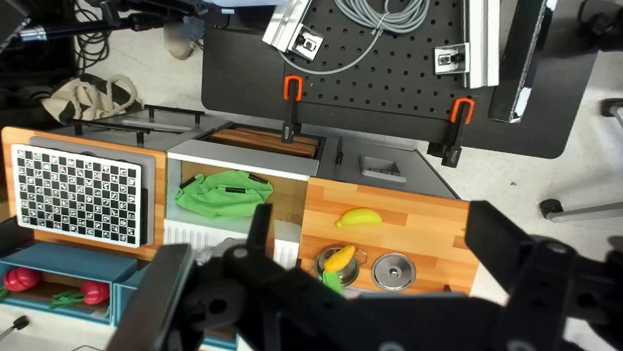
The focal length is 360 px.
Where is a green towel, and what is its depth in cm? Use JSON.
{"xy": [221, 195], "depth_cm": 88.3}
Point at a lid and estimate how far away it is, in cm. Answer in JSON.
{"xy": [392, 268], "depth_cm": 78.5}
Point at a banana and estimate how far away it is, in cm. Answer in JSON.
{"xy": [362, 216], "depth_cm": 74.5}
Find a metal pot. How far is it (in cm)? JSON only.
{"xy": [349, 273], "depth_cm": 79.0}
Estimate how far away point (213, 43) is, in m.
0.590
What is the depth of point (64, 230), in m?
0.855
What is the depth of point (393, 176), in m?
0.846
